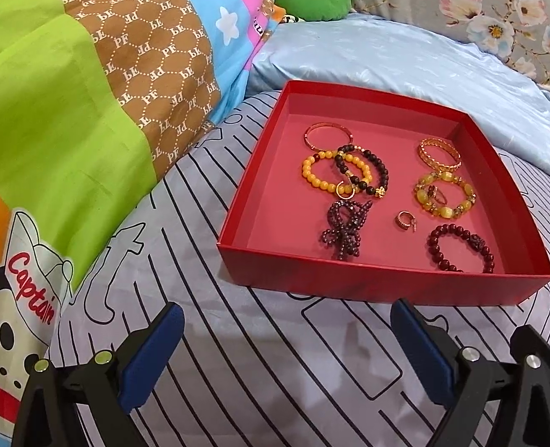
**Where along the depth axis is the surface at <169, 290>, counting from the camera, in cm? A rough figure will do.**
17 centimeters

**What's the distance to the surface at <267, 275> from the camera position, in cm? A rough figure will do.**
15 centimeters

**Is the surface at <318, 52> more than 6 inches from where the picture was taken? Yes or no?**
Yes

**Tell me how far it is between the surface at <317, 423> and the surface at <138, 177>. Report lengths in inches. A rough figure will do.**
10 inches

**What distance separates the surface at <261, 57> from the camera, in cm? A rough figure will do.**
38 centimeters

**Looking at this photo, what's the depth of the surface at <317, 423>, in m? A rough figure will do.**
0.12 meters

